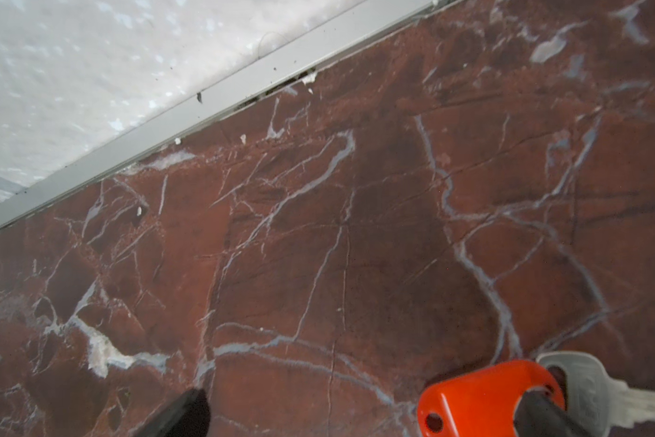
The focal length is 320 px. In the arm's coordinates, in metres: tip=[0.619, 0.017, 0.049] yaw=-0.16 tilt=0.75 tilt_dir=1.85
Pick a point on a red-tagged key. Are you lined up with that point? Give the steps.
Red-tagged key: at (468, 405)
Spot straight below the gripper: (387, 376)
Offset right in the picture ≈ 0.029 m
Offset up in the picture ≈ -0.006 m
Picture right, in the arm's axes = (cos(yaw), sin(yaw)) = (cos(-0.16), sin(-0.16)) = (0.987, -0.159)
Picture up, in the arm's axes = (-sin(yaw), cos(yaw)) = (0.159, 0.987)
Move = offset right × picture right + offset up × picture up = 0.029 × (0.987, -0.159) + (-0.006) × (0.159, 0.987) = (0.028, -0.011) m
Goal = tip + move = (0.619, 0.017) + (0.028, -0.011) = (0.647, 0.006) m
Length of the move = √(0.028² + (-0.011)²) = 0.030 m
Lined up (within 0.02 m)? 0.030 ≥ 0.02, so no
